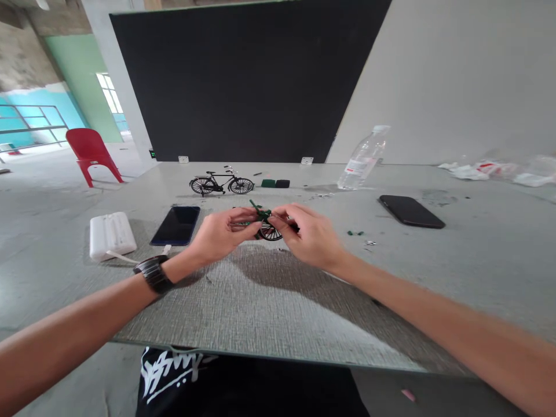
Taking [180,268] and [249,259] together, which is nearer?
[180,268]

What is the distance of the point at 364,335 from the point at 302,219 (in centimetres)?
18.4

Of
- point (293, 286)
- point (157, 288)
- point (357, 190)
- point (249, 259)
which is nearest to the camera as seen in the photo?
point (157, 288)

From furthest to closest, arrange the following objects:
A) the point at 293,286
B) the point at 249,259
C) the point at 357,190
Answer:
the point at 357,190
the point at 249,259
the point at 293,286

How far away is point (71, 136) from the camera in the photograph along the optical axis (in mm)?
1454

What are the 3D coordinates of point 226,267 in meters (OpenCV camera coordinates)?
(-0.083, 0.128, 0.287)

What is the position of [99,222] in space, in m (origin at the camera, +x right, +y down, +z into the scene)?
(-0.361, 0.039, 0.286)

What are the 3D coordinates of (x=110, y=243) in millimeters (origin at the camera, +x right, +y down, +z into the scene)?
(-285, 82, 247)

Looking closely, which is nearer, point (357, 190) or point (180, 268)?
point (180, 268)

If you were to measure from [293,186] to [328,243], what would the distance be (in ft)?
1.273

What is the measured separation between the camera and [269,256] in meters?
0.325

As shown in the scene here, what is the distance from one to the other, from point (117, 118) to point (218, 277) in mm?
7069

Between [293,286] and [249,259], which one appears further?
[249,259]

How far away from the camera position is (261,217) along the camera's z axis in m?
0.283

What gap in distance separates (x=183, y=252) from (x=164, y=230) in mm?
158

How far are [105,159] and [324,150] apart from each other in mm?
2496

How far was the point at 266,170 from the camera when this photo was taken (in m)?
0.755

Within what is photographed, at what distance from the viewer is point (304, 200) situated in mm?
539

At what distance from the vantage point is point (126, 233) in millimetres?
272

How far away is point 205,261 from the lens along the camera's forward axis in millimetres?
220

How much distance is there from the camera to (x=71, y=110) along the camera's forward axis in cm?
297.3

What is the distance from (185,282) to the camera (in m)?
0.247

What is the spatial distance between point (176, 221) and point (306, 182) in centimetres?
46.8
